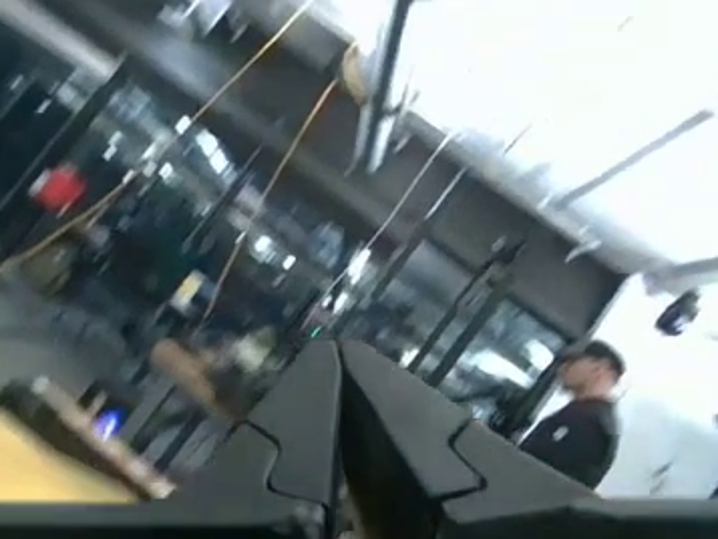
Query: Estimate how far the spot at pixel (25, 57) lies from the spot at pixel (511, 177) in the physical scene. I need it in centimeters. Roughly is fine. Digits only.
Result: 361
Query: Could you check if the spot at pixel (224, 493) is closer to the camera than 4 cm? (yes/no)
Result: No.
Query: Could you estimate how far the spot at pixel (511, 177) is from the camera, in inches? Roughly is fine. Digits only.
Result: 189
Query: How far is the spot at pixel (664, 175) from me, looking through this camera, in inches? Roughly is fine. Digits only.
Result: 150
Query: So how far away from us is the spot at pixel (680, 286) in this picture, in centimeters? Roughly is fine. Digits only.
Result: 469
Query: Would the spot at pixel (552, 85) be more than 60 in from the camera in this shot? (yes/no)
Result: Yes.
